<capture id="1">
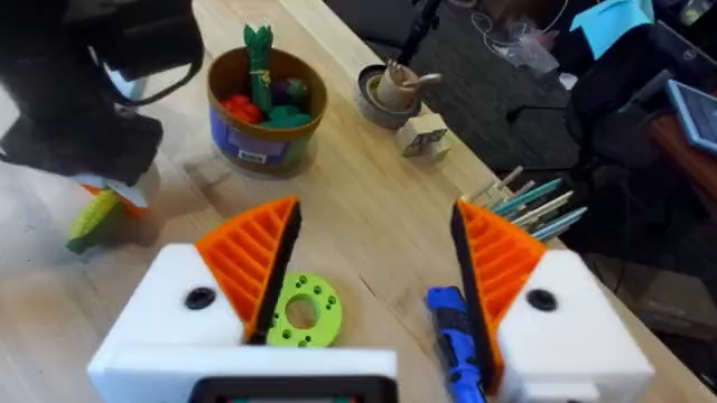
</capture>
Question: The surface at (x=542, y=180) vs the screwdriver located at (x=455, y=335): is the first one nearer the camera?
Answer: Nope.

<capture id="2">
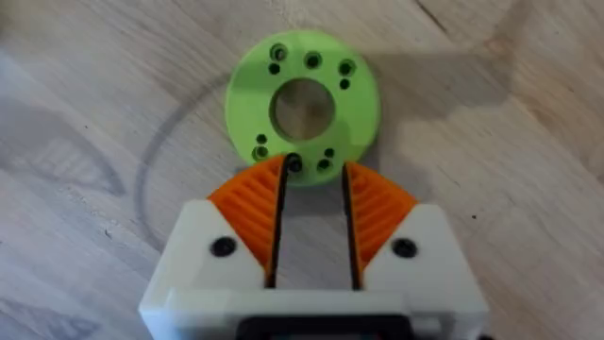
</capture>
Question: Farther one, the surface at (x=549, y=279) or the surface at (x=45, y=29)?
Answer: Between the surface at (x=45, y=29) and the surface at (x=549, y=279), the one that lies farther from the camera is the surface at (x=549, y=279).

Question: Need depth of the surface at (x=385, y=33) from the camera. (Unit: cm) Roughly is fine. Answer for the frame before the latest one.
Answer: The camera sees the surface at (x=385, y=33) at a depth of 149 cm.

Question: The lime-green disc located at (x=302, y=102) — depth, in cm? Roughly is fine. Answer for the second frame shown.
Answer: Seen from the camera, the lime-green disc located at (x=302, y=102) lies at a depth of 22 cm.

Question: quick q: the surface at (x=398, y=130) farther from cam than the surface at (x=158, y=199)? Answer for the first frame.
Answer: Yep.

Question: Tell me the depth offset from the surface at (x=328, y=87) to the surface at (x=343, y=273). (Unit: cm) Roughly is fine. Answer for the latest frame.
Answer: The distance from the camera to the surface at (x=343, y=273) minus the distance to the surface at (x=328, y=87) comes out to 4 cm.

